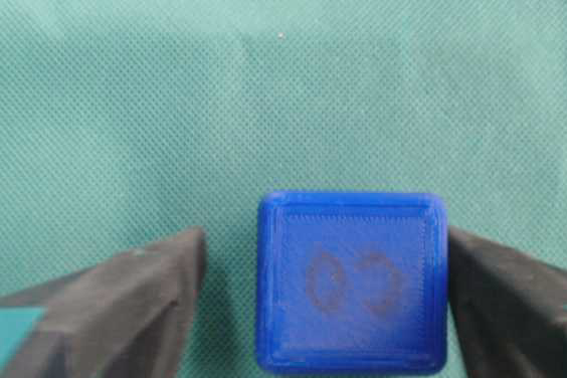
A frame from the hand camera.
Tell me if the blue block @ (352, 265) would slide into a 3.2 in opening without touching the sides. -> Yes.
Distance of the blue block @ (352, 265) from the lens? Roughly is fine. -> 14 cm from the camera.
